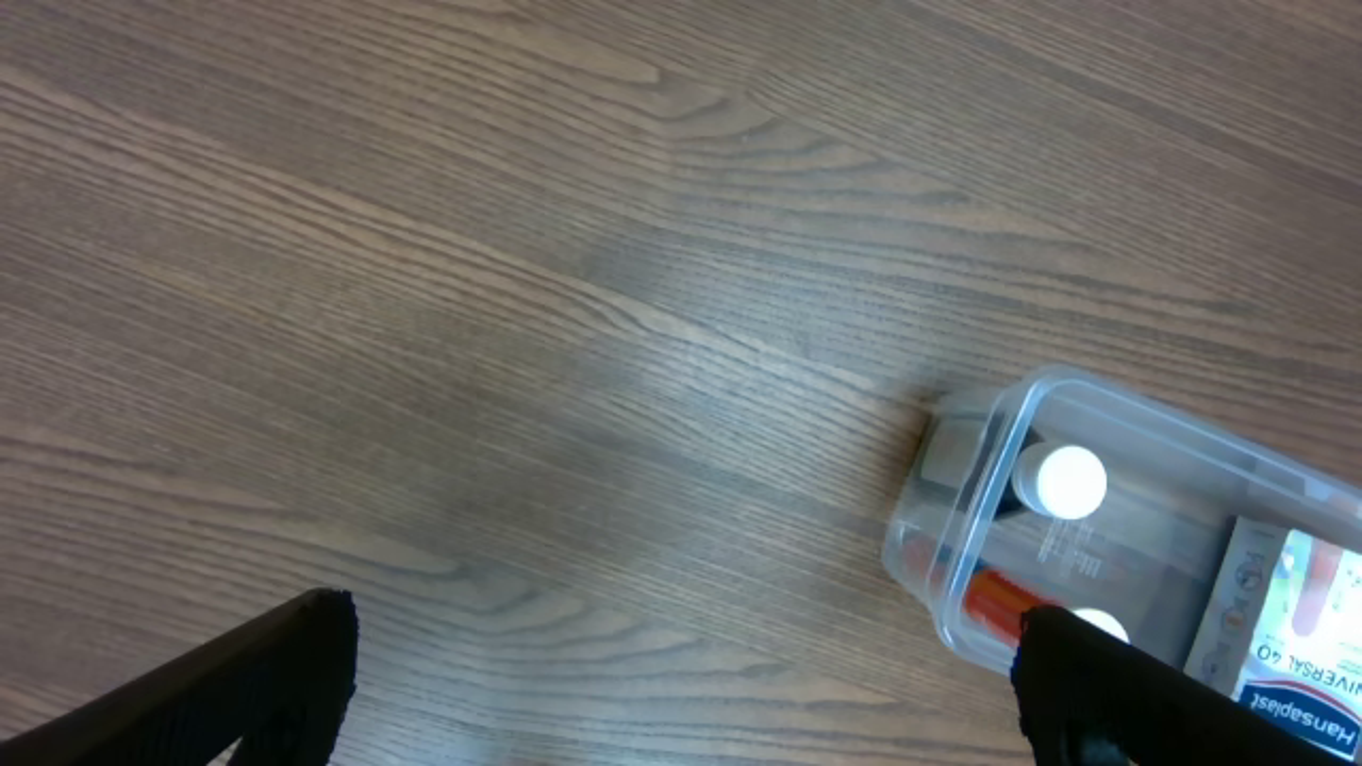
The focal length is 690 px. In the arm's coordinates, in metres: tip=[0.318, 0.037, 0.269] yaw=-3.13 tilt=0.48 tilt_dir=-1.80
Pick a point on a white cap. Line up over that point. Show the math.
White cap: pixel (1056, 471)
Going straight down, the gripper lands at: (618, 453)
Gap right in the picture ≈ 0.169 m
Gap up in the picture ≈ 0.003 m
Picture right, in the arm's axes = (cos(yaw), sin(yaw)) = (cos(-3.13), sin(-3.13)) = (-1.000, -0.012)
Picture up, in the arm's axes = (-sin(yaw), cos(yaw)) = (0.012, -1.000)
Move = gap right × picture right + gap up × picture up = 0.169 × (-1.000, -0.012) + 0.003 × (0.012, -1.000) = (-0.169, -0.005) m
Goal = tip + move = (0.318, 0.037) + (-0.169, -0.005) = (0.149, 0.032) m
Length of the move = √((-0.169)² + (-0.005)²) = 0.169 m
Lined up before moving (within 0.02 m)? 0.169 ≥ 0.02, so no
